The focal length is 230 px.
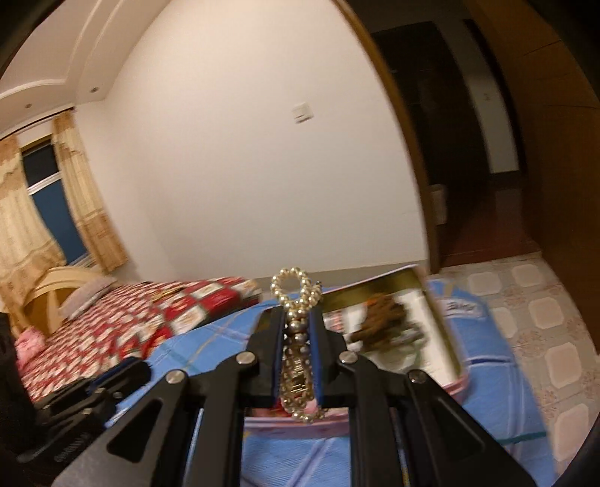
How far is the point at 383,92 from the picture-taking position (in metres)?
0.817

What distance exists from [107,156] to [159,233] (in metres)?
1.117

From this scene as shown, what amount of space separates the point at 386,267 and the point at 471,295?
1.118 m

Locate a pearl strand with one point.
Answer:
(296, 296)

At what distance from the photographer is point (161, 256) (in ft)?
7.273

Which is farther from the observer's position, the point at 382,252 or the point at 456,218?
the point at 456,218

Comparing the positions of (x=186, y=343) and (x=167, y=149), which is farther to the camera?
(x=167, y=149)

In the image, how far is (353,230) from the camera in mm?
1267

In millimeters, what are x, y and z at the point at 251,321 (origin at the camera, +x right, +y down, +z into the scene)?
(-65, 101, 343)

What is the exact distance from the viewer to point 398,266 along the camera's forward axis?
125.7 centimetres

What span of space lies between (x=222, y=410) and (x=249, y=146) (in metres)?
1.403

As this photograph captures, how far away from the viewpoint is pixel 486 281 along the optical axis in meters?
0.898

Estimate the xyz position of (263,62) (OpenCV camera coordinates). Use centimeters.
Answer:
(-16.4, -107.3, 92.7)

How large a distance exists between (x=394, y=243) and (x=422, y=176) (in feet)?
1.350

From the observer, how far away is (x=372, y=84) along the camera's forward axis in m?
0.815

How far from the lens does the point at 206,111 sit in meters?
1.213

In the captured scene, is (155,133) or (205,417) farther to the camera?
(155,133)

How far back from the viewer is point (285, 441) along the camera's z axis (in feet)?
0.521
